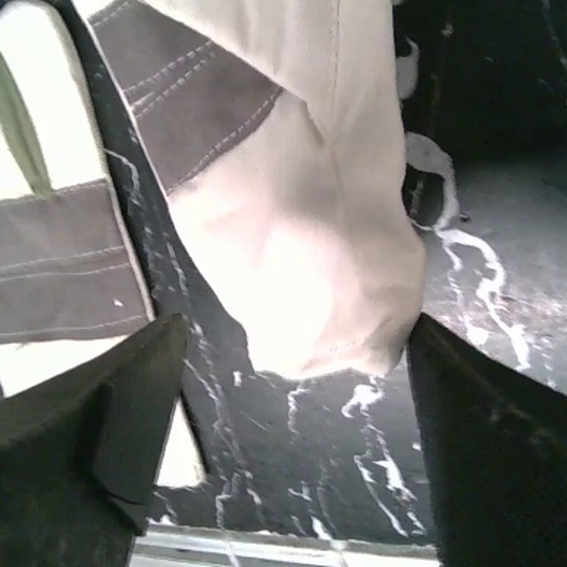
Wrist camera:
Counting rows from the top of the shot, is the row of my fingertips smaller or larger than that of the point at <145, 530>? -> smaller
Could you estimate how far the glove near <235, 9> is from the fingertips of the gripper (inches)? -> 3.5
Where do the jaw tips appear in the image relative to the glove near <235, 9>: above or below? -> below
